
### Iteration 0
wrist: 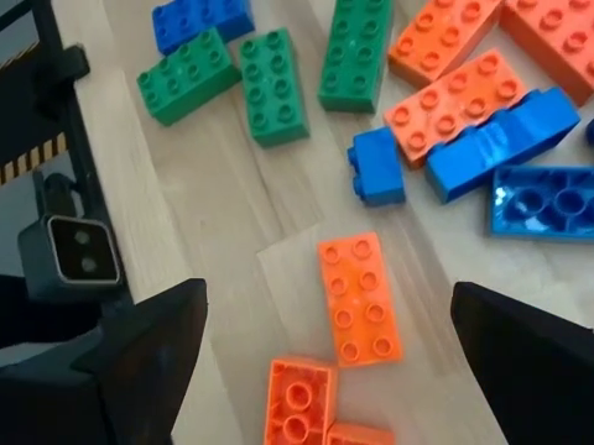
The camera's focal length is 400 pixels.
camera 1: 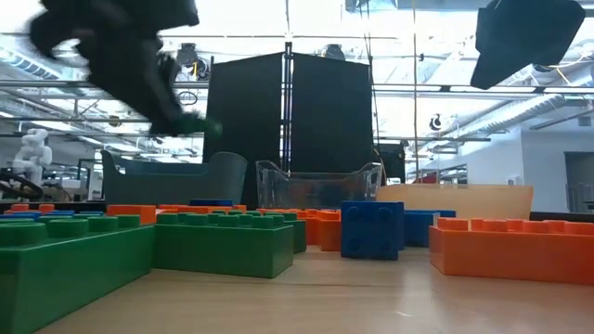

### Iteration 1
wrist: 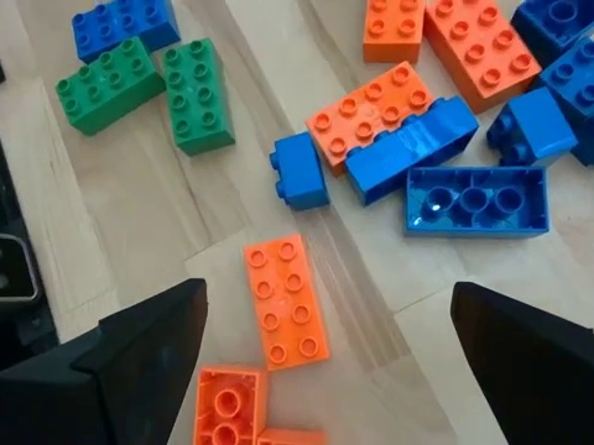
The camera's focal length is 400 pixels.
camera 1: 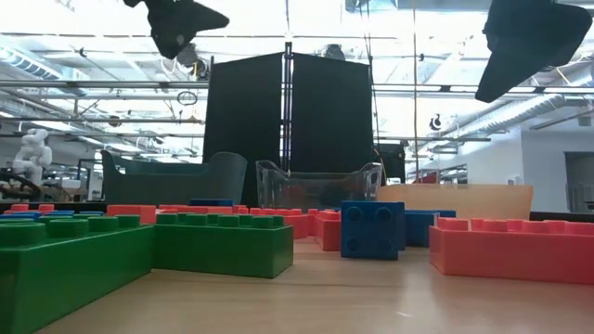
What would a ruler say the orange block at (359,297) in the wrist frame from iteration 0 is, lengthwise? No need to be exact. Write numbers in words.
six centimetres
